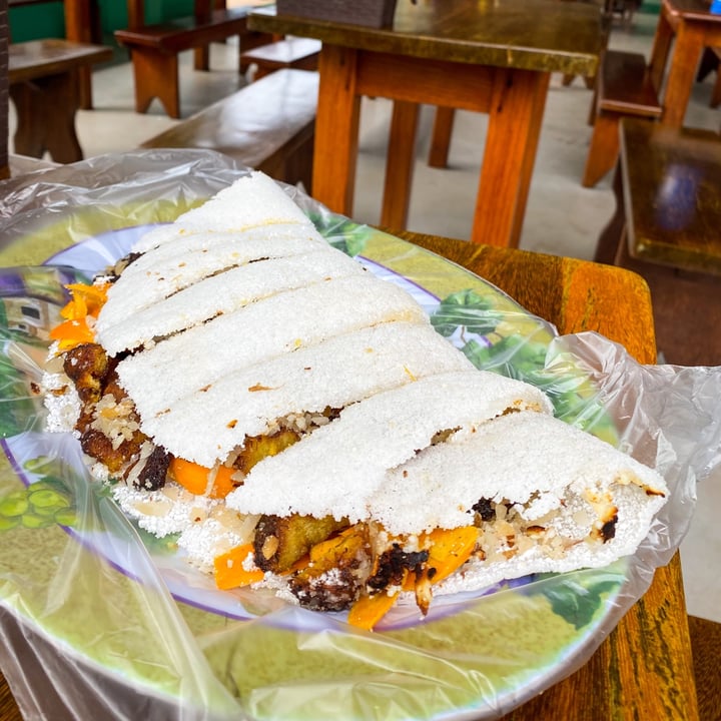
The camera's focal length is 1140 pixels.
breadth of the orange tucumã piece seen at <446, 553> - 1.5 centimeters
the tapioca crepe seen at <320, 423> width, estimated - 11.1 centimeters
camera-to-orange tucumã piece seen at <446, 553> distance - 36.2 centimeters
